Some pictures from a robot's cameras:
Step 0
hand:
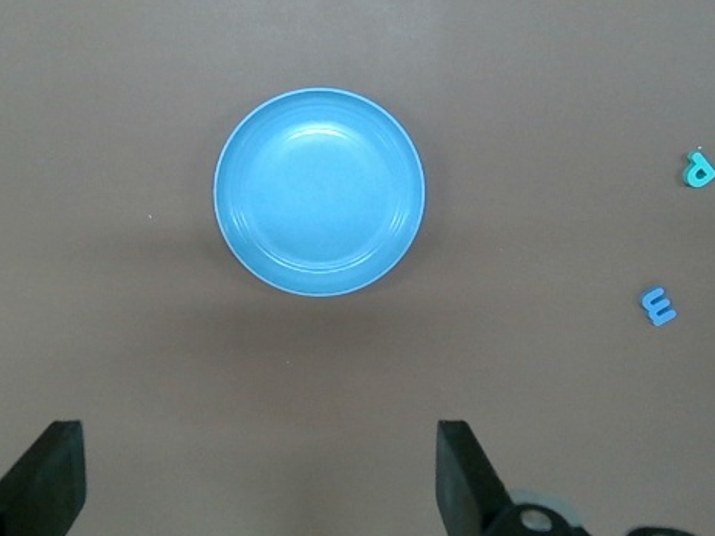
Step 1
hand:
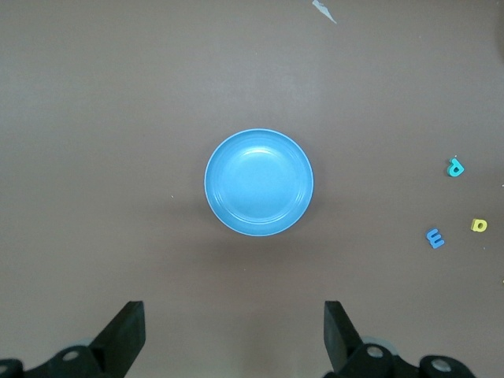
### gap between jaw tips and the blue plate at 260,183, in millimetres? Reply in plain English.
About 414 millimetres straight-line.

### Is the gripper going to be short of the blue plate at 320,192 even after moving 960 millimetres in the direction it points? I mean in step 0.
No.

